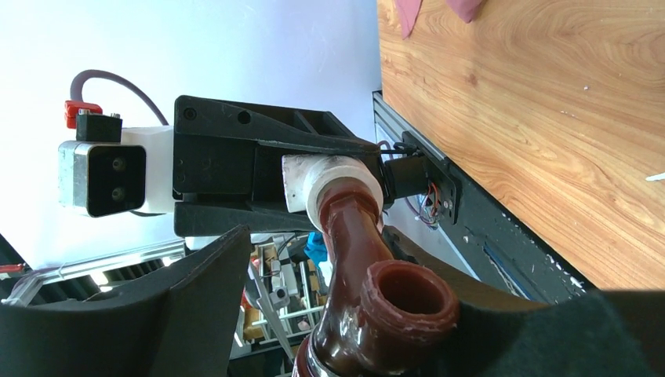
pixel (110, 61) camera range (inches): 25.6
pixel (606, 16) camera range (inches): 8.0
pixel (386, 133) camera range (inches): 28.6
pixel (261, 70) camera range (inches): 27.7
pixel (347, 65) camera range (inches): 28.7
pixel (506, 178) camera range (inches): 13.3
